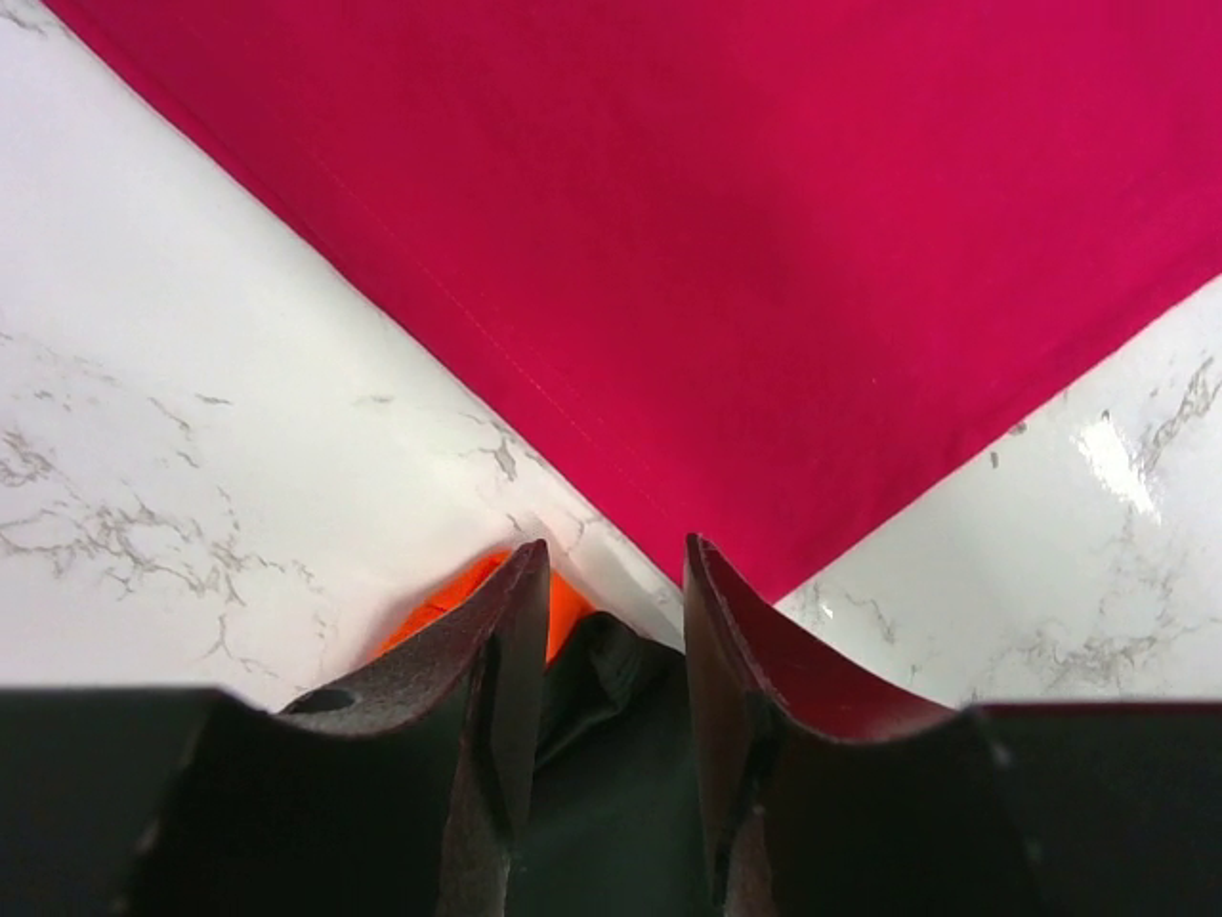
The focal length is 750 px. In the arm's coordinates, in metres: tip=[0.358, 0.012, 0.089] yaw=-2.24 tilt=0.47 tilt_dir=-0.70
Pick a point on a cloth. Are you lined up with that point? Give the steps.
Cloth: at (760, 256)
Where the gripper would land: (612, 422)
Offset right in the image ≈ 0.041 m
Offset up in the image ≈ 0.046 m
Image right, in the arm's axes = (cos(yaw), sin(yaw)) = (cos(-2.24), sin(-2.24)) = (-0.620, -0.784)
Image up, in the arm's axes = (-sin(yaw), cos(yaw)) = (0.784, -0.620)
Move = offset right × image right + offset up × image up = 0.041 × (-0.620, -0.784) + 0.046 × (0.784, -0.620) = (0.011, -0.061) m
New position = tip + move = (0.358, 0.012) + (0.011, -0.061) = (0.369, -0.049) m
Distance to move = √(0.011² + (-0.061)²) = 0.062 m
Lined up (within 0.02 m)? 0.062 ≥ 0.02, so no
